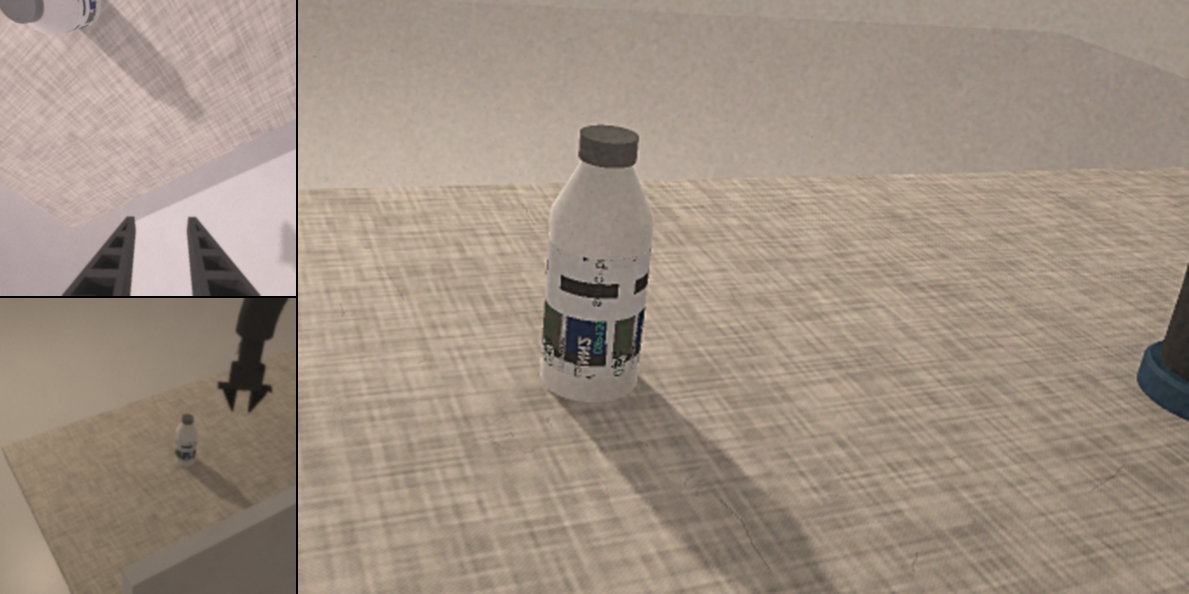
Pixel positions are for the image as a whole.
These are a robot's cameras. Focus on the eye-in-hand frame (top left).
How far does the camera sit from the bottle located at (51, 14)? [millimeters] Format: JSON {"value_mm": 180}
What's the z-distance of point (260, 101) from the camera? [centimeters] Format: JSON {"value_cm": 33.0}
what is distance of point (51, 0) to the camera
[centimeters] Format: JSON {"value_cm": 17.3}
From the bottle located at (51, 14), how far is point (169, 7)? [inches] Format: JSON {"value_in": 6.2}
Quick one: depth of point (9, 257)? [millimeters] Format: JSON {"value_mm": 2241}
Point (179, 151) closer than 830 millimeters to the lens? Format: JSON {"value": true}
